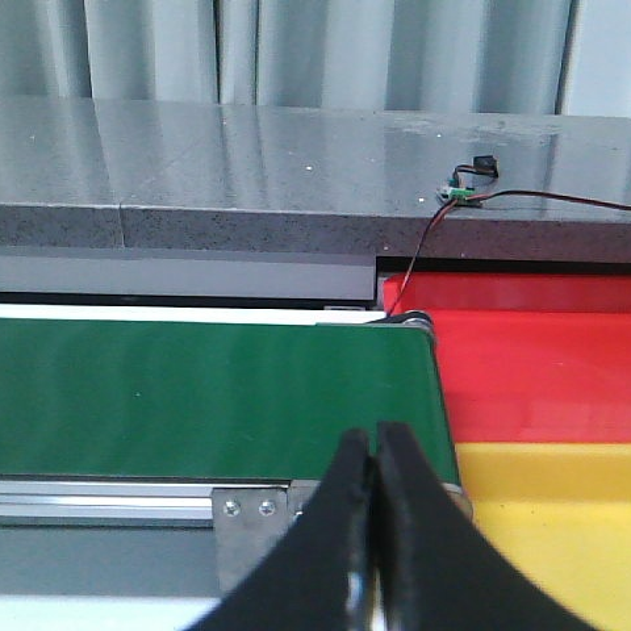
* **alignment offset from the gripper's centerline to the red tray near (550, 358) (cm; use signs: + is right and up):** +14.2, -15.9
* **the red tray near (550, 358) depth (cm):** 52.9
